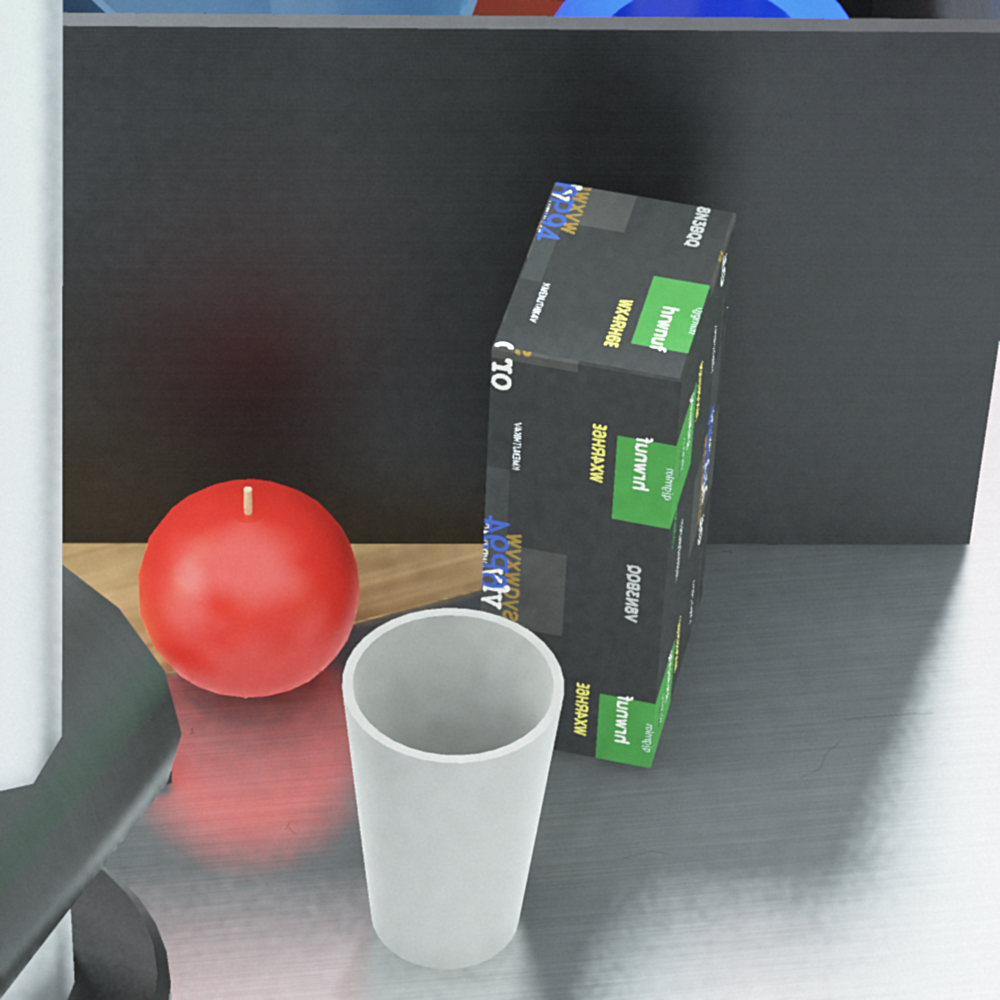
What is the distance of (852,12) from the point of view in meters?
1.663

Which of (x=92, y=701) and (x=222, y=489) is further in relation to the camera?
(x=222, y=489)

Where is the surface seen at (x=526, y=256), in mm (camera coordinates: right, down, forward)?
(9, -81, 1368)

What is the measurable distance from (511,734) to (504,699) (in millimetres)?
12

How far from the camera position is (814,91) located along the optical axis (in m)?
1.327

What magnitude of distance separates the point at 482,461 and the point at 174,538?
125 millimetres

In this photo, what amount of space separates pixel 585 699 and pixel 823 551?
0.140 meters

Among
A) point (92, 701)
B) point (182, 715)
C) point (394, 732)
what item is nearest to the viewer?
point (92, 701)

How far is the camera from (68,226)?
135.3 centimetres

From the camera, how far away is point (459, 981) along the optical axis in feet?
4.264

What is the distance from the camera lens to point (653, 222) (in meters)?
1.318

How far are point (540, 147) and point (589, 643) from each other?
0.162 metres

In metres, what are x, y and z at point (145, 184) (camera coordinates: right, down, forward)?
(-0.115, -0.103, 1.342)

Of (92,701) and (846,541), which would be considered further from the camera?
(846,541)

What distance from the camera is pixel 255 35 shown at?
4.281 feet

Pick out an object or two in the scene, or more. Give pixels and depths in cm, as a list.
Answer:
- cup (449, 807): 124.4 cm

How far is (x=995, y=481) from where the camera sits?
1488mm

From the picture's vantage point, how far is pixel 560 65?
4.320 ft
